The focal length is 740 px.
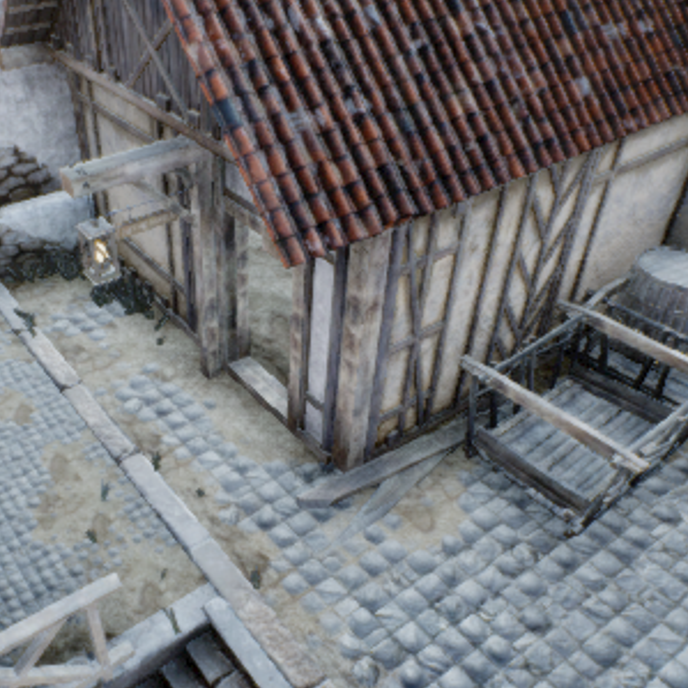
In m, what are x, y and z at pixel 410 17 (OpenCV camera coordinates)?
(0.52, -2.76, 6.49)

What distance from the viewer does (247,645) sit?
20.0ft

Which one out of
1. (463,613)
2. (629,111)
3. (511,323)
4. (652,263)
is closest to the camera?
(463,613)

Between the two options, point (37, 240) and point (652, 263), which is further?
point (37, 240)

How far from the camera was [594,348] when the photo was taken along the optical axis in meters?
9.68

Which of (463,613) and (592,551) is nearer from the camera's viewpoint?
(463,613)

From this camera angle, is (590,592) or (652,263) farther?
(652,263)

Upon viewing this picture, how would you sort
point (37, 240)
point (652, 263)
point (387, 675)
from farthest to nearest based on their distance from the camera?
point (37, 240)
point (652, 263)
point (387, 675)

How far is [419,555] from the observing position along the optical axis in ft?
23.1

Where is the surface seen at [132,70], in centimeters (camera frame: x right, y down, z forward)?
(-225, -286, 755)

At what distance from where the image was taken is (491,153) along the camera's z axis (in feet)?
21.7

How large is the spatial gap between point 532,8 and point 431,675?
606cm

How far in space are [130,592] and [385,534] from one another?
2482 millimetres

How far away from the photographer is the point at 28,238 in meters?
10.1

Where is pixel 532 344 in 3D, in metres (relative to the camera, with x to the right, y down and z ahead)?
(1.92, 0.01, 8.13)

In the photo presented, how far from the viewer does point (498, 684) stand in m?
6.11

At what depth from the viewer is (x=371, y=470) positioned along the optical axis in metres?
7.73

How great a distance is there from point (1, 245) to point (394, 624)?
24.5 ft

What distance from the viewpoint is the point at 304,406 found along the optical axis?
7833 mm

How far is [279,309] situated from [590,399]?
4020mm

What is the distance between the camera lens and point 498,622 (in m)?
6.57

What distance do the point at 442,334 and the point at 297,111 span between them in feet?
9.35

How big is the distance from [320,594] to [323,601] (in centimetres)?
7
